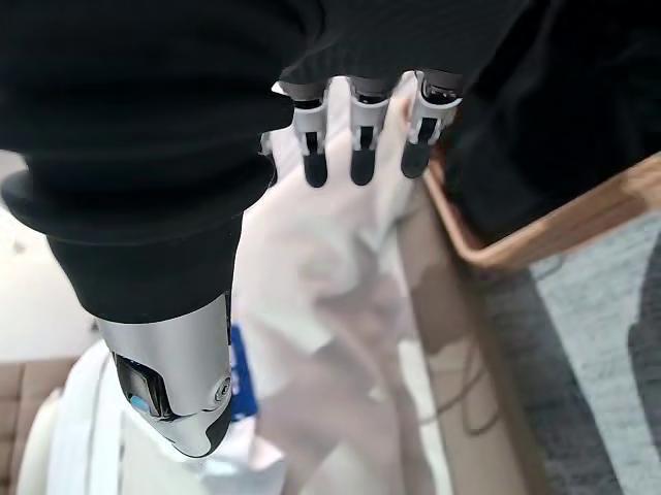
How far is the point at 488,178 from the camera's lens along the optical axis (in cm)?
37.1

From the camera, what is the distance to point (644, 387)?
1.382 ft

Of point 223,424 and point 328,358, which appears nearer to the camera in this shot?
point 223,424

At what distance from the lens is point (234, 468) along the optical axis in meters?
0.320

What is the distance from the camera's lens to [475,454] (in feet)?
1.177

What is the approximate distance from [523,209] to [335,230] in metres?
0.213

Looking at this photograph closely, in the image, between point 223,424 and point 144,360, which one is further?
point 223,424

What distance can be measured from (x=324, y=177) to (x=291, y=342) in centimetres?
25.0

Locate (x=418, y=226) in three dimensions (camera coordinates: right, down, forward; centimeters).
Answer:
(14.3, -5.1, 46.0)

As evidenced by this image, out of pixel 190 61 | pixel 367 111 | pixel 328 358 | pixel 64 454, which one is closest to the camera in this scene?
pixel 190 61

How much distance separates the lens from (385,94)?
0.416ft

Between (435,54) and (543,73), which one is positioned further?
(543,73)

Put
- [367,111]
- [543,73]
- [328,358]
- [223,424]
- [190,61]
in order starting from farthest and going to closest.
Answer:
[328,358] > [543,73] > [367,111] > [223,424] > [190,61]

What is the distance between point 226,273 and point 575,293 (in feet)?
1.936

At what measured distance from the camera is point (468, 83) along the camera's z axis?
0.102m

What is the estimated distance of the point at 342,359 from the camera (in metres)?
0.380

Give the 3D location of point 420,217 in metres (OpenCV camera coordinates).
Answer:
(0.147, -0.064, 0.465)

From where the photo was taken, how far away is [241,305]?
0.395m

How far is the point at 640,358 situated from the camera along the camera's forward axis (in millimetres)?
429

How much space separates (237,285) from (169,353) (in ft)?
1.147

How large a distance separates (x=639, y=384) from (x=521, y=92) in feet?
1.357

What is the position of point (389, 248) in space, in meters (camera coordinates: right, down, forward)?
(0.104, -0.020, 0.466)

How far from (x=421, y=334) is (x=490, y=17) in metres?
0.386
